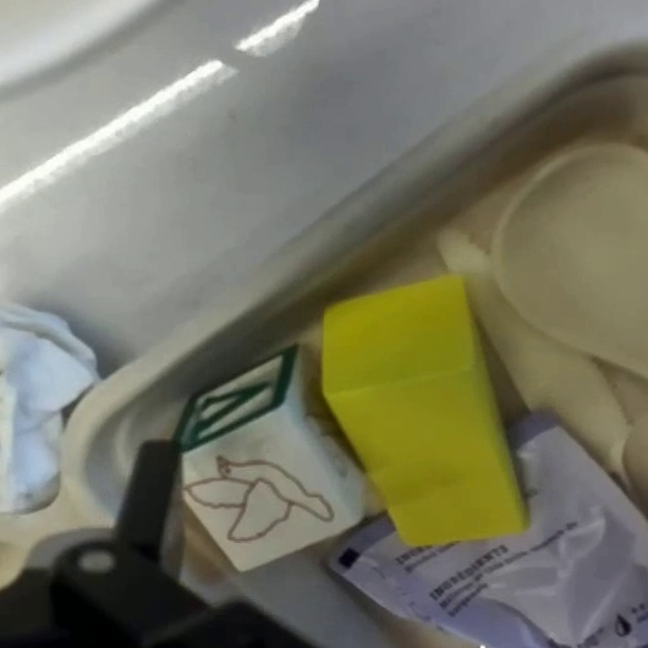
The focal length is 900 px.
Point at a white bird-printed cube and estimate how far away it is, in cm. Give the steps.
Position in the image: (264, 497)
Edges: (222, 385), (302, 549)
Size in pixels = sqrt((302 - 222)^2 + (549 - 385)^2) = 182 px
Physical size: about 3.7 cm
Distance = focal length * physical size / size in pixels = 900 * 3.7 / 182 = 18.3 cm
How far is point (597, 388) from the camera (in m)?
0.190
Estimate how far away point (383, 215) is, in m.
0.180
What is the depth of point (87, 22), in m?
0.062
